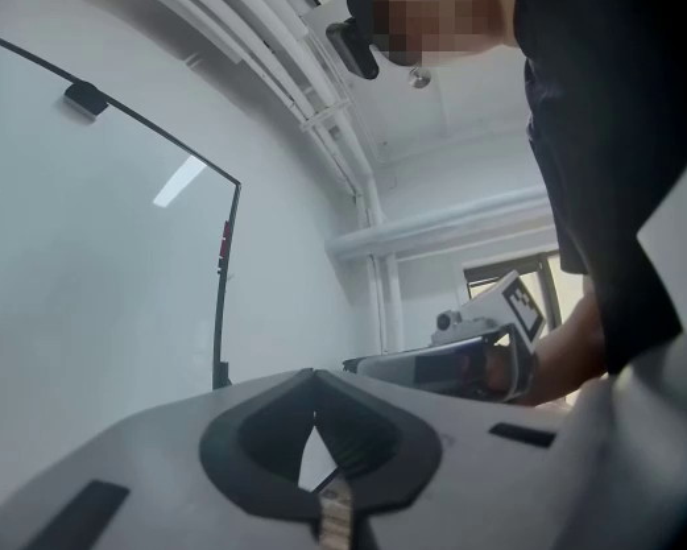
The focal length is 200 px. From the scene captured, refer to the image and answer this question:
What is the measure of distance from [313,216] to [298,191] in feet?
0.860

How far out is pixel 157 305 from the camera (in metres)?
0.310

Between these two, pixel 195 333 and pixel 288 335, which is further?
pixel 288 335

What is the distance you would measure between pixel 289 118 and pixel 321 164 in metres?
0.635

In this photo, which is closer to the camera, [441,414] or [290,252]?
[441,414]

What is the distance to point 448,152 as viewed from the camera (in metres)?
1.998

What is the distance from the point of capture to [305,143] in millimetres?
1888

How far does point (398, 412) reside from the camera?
0.063m

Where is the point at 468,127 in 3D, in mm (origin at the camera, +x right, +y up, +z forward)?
(1572, 1753, 1921)

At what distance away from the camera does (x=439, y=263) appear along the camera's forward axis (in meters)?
1.906

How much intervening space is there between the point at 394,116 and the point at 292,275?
2066 millimetres

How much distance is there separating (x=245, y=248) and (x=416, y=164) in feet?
6.897

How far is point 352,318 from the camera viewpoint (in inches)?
82.54

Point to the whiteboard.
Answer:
[65,304]

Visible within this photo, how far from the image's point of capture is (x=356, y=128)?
1.759 metres

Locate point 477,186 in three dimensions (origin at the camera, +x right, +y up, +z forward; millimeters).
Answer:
(1390, 880, 1778)

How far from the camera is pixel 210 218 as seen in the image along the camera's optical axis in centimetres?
47.2

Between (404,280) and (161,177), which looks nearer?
(161,177)
